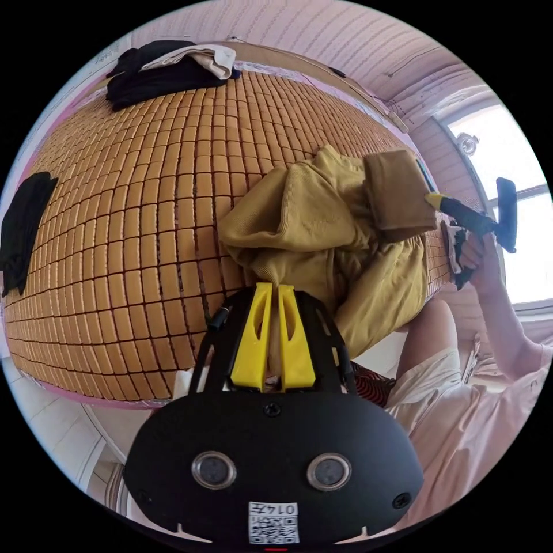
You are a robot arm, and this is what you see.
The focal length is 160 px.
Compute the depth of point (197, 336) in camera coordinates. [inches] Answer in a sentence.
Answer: The range from the camera to point (197, 336) is 6.6 inches.
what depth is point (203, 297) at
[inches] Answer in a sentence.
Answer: The scene depth at point (203, 297) is 6.9 inches.
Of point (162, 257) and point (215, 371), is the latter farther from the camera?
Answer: No.
